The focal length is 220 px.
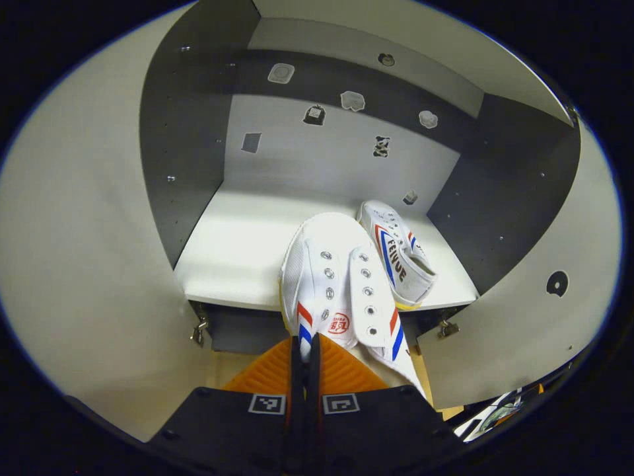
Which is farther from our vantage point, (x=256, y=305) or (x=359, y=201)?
(x=359, y=201)

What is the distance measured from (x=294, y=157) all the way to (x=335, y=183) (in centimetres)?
10.6

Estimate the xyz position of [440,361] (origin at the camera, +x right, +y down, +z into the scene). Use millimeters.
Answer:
(276, 302, 327)

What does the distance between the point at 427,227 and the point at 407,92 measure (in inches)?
13.41

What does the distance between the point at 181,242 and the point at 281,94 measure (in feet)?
1.017

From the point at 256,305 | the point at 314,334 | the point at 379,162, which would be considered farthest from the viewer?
the point at 379,162

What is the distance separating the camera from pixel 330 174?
0.410 metres

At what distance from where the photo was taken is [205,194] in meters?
0.295

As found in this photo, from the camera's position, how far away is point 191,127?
18.2 cm

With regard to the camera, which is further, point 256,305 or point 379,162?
point 379,162

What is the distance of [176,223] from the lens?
21.0 cm

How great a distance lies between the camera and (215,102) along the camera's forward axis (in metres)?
0.217

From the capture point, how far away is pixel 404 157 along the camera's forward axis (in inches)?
15.17

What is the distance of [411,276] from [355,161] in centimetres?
28.1

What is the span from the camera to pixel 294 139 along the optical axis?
348mm

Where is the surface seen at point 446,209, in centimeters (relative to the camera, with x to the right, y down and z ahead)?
(31.1, -7.8, 43.6)

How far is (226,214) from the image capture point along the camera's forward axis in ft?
1.024

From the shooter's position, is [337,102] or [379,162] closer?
[337,102]

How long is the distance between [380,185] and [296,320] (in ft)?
1.273

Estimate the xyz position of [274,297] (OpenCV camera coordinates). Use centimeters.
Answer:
(-4.7, 7.7, 22.6)

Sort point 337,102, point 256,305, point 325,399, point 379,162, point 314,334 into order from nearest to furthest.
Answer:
point 325,399 → point 314,334 → point 256,305 → point 337,102 → point 379,162

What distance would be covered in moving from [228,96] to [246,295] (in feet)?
1.139

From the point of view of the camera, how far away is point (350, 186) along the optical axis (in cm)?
43.3
